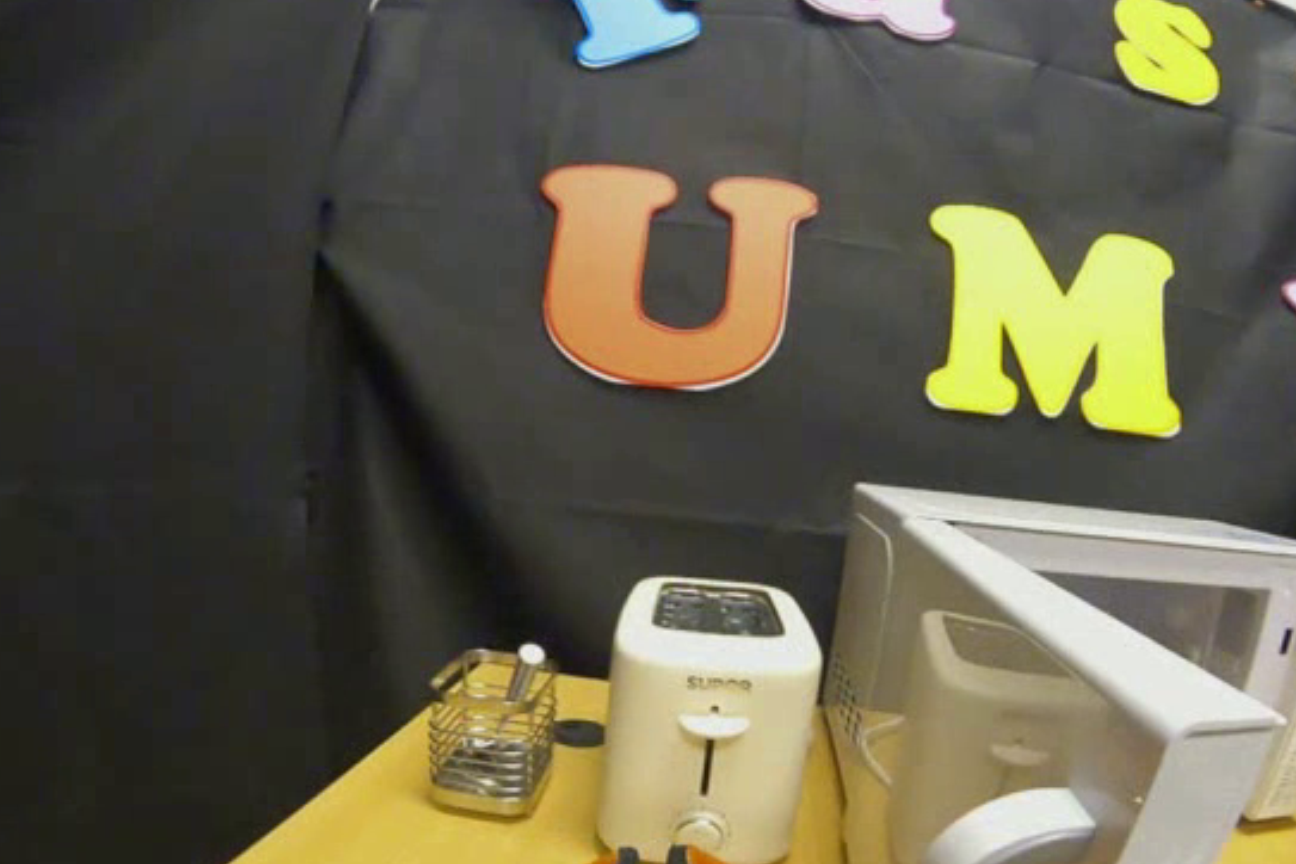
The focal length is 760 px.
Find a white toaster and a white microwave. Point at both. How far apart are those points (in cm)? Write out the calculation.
White toaster: pixel (714, 640), depth ~ 41.1 cm
White microwave: pixel (1041, 772), depth ~ 16.4 cm
Difference across the image ~ 7.0 cm
Depth difference = 41.1 - 16.4 = 24.7 cm
Total distance = sqrt(difference across the image**2 + depth difference**2) = sqrt(7.0**2 + 24.7**2) = 25.7 cm
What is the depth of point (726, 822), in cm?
40.2
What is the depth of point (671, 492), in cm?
80.8
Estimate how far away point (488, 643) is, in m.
0.843
